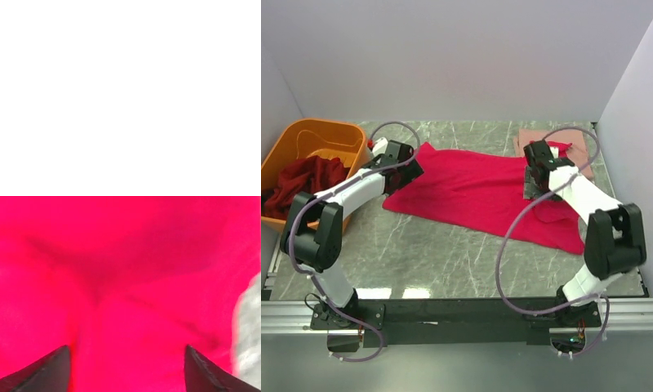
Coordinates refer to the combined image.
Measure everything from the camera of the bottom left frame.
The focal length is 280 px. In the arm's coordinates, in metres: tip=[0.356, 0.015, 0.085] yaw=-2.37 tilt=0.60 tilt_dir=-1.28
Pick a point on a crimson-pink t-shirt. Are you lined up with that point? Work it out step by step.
Crimson-pink t-shirt: pixel (81, 257)
Where the gripper would land, going straight down: (101, 312)
Gap right in the picture ≈ -0.013 m
Gap up in the picture ≈ 0.043 m
Picture right, in the arm's axes = (cos(yaw), sin(yaw)) = (cos(-2.37), sin(-2.37)) = (-0.717, -0.697)
Picture up, in the arm's axes = (-sin(yaw), cos(yaw)) = (0.697, -0.717)
Move = gap right × picture right + gap up × picture up = -0.013 × (-0.717, -0.697) + 0.043 × (0.697, -0.717) = (0.039, -0.022) m
Target = tip + move = (0.356, 0.015) + (0.039, -0.022) = (0.395, -0.007) m
Distance to move = √(0.039² + (-0.022)²) = 0.045 m
Lined up (within 0.02 m)? 0.045 ≥ 0.02, so no
